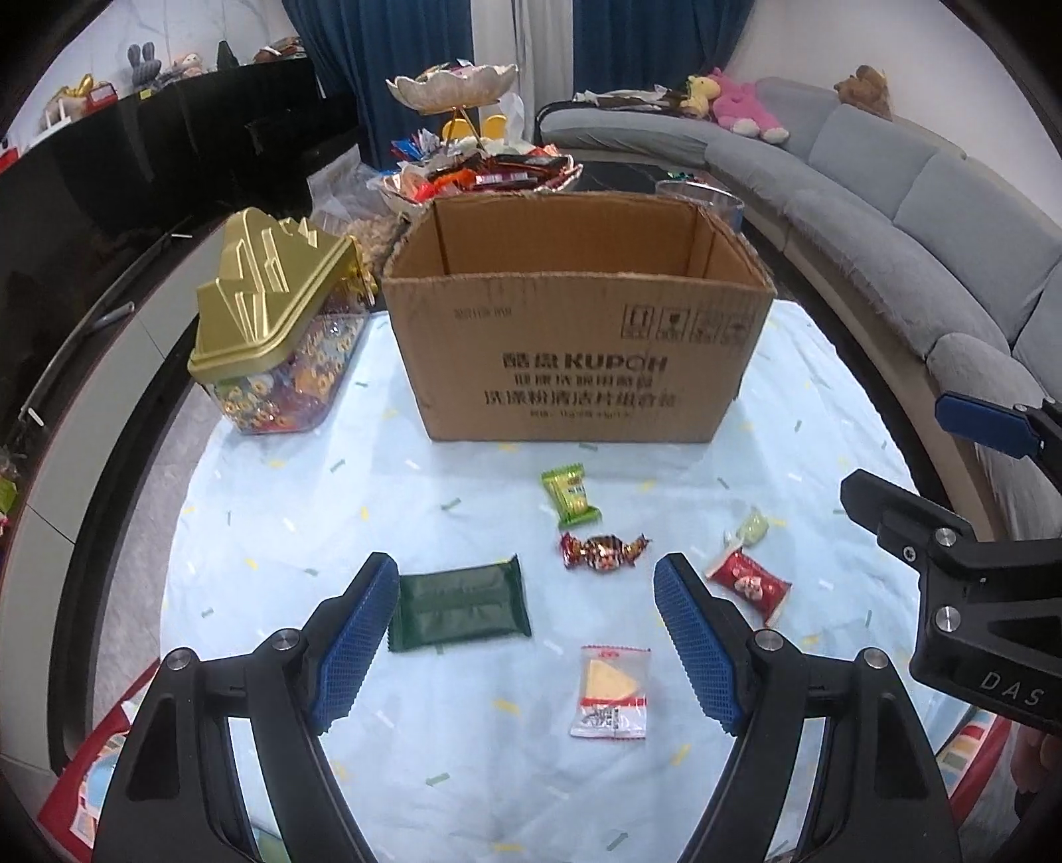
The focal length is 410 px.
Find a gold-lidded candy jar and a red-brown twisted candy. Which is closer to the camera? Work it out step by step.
Gold-lidded candy jar: pixel (279, 319), depth: about 27.7 cm
Red-brown twisted candy: pixel (602, 551), depth: about 24.7 cm
Depths: 24.7 < 27.7
Closer: red-brown twisted candy
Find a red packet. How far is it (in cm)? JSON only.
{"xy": [748, 585], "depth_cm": 22.6}
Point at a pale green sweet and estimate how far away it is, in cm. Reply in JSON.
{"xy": [750, 528], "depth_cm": 25.9}
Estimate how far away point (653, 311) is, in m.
0.21
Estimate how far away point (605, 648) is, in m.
0.22
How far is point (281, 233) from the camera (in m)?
0.28
